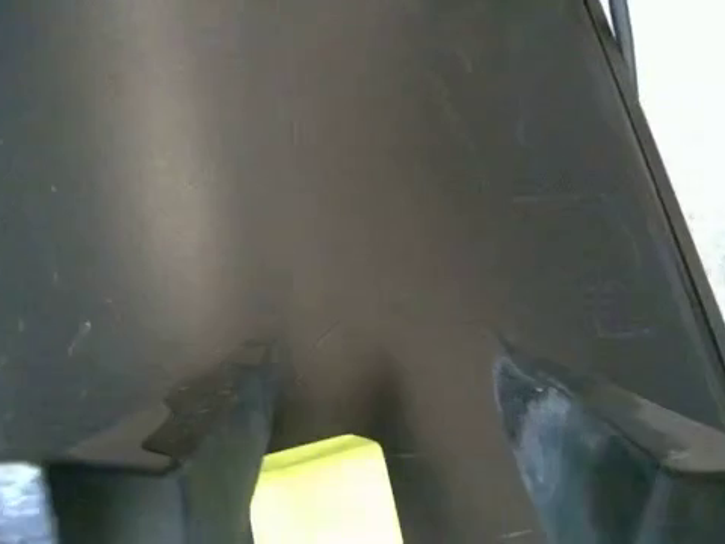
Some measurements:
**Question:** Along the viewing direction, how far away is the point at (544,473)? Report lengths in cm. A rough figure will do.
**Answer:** around 9 cm

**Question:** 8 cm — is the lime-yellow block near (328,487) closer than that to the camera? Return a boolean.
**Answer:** false

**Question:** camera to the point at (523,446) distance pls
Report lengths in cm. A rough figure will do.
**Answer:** around 9 cm

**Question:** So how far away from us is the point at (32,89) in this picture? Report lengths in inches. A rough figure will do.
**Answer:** around 5 in

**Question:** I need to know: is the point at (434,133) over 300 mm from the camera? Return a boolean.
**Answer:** false

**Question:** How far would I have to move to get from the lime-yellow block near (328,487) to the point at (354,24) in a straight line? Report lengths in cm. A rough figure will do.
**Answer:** around 15 cm

